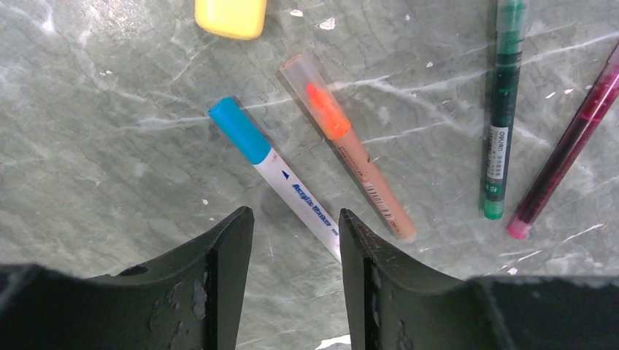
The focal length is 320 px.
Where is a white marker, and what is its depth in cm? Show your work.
Position in the image: (292, 192)
Endpoints: (272, 187), (291, 170)
Apparent size = √((291 − 272)² + (187 − 170)²) = 25 px
Real size ≈ 1.3 cm
Distance = focal length × real size ÷ apparent size = 320 × 1.3 ÷ 25 = 16.6 cm
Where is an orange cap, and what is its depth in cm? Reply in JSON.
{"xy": [309, 87], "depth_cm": 12.9}
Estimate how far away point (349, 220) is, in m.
0.122
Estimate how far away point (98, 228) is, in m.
0.163
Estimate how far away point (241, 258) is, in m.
0.122
